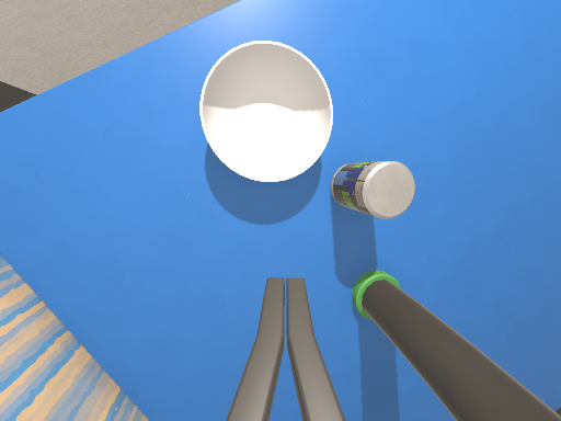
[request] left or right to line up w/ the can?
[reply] Right
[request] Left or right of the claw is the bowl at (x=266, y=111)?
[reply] Left
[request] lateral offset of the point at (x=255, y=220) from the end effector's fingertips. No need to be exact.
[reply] Left: 5 centimeters
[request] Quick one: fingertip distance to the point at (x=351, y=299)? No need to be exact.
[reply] 39 centimeters
